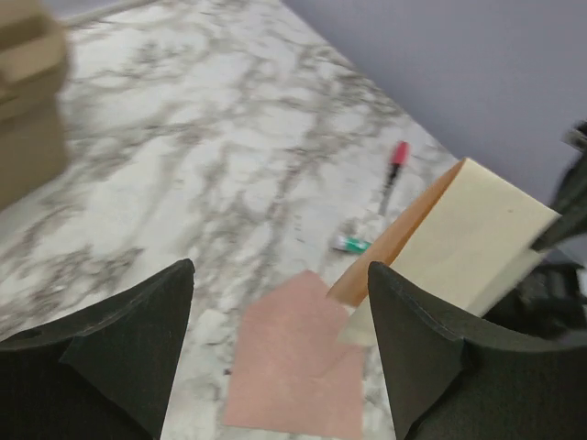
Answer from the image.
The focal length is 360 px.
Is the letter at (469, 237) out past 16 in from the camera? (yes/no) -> No
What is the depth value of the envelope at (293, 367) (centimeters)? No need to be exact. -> About 42 cm.
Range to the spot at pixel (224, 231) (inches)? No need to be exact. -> Depth: 18 in.
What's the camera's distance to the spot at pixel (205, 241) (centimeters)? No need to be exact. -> It's about 45 cm away.
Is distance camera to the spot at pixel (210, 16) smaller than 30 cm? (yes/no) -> No
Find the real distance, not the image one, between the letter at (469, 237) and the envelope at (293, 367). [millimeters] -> Approximately 301 mm.
